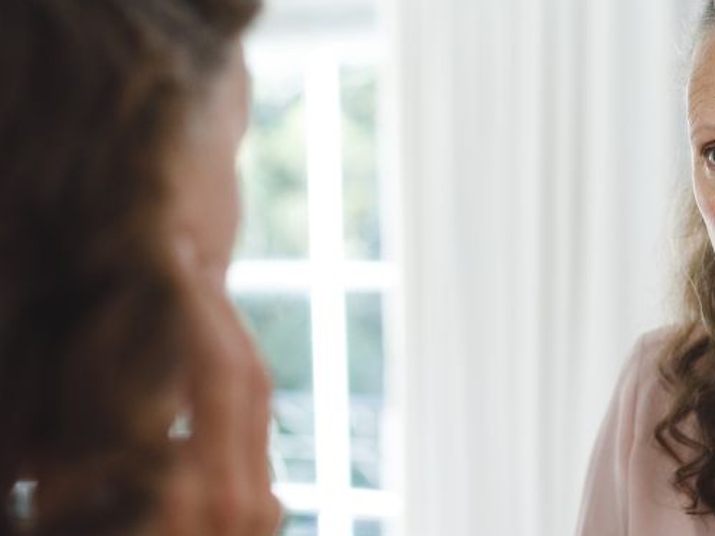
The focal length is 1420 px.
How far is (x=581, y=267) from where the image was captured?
2.45 feet

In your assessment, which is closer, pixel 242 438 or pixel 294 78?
pixel 242 438

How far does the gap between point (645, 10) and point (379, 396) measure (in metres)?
0.26

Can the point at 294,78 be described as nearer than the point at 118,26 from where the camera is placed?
No

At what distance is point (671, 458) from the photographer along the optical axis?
76 cm

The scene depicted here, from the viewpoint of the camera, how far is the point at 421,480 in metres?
0.79

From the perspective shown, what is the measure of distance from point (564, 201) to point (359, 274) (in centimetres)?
13

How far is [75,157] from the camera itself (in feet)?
1.31

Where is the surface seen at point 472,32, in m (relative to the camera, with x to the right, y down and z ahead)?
(0.06, -0.13, 0.77)

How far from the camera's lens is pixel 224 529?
52 cm

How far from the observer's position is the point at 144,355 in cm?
40

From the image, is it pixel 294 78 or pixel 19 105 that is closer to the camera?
pixel 19 105

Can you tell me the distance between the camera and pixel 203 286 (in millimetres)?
513

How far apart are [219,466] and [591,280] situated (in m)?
0.29

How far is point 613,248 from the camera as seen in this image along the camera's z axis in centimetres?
74

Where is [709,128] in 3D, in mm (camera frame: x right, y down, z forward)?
(179, -70, 718)

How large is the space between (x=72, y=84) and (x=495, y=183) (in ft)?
1.26

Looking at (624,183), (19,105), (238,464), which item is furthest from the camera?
(624,183)

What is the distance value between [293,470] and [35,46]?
0.47m

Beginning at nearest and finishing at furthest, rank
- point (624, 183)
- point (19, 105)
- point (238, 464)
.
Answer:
1. point (19, 105)
2. point (238, 464)
3. point (624, 183)

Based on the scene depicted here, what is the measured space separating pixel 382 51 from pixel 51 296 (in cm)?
43

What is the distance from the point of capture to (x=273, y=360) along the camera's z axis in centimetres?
83

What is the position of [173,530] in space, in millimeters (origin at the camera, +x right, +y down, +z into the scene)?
(-66, 95, 509)
